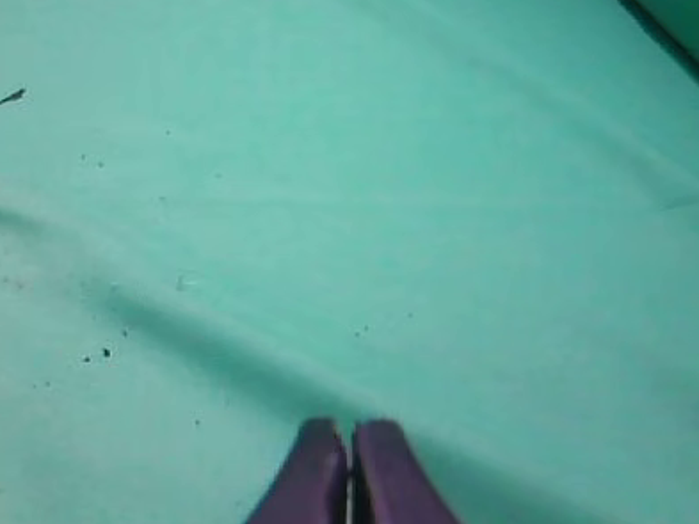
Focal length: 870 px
Please report the distance between the lens and the point at (450, 496). I need it in m. Round it. Answer: 0.26 m.
How far does the point at (228, 281) lie from the point of view of this shot in m? Round it. Answer: 0.33 m.
what depth is the point at (310, 95) at
I need it in m. Round it. Answer: 0.44 m.
So how far away from us is the point at (278, 272) in this picture in m? Round it. Answer: 0.34 m.
between the point at (45, 127) and the point at (328, 270) which is further from camera Answer: The point at (45, 127).
Give me the depth of the point at (392, 198). I need it in m. Round it. Answer: 0.37 m.
What's the straight distance from the point at (392, 198) over to the point at (450, 496) in m? Round it. Answer: 0.15 m.
